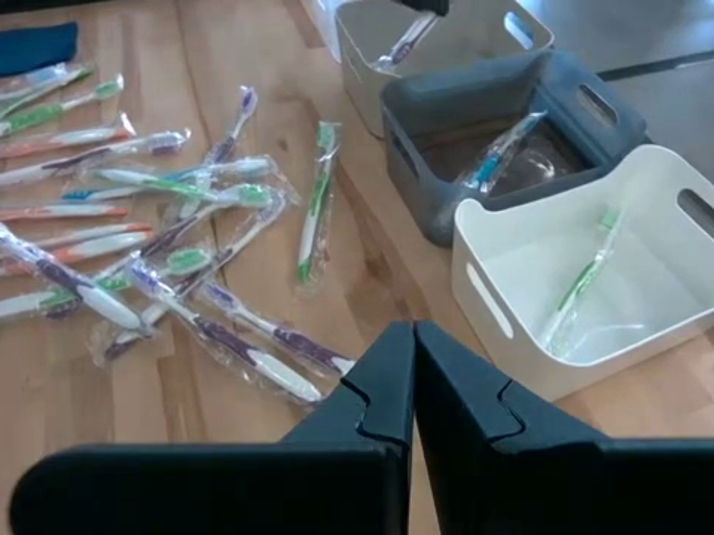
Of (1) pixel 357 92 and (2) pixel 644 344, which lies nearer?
(2) pixel 644 344

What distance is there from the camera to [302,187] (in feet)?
1.486

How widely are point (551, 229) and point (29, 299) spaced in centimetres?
41.3

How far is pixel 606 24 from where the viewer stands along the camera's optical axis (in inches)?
88.62

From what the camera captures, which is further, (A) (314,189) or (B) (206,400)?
(A) (314,189)

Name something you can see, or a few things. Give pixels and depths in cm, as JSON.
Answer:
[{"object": "grey bin", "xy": [499, 141], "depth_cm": 47.1}, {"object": "white bin", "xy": [616, 268], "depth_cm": 39.0}]

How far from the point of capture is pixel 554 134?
0.475 metres

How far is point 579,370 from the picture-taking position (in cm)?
28.0

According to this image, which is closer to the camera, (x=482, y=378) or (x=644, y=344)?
(x=482, y=378)

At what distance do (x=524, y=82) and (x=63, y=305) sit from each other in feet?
1.448

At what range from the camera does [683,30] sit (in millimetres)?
2206

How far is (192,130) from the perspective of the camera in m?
0.502

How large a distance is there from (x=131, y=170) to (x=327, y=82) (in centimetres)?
23.5

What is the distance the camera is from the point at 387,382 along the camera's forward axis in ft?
0.243

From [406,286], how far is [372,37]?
290 mm

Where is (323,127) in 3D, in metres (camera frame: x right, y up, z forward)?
(-0.034, 0.144, 0.493)

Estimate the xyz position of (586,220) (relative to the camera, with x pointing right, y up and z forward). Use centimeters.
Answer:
(19.7, 4.0, 40.4)

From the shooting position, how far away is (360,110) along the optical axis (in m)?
0.517
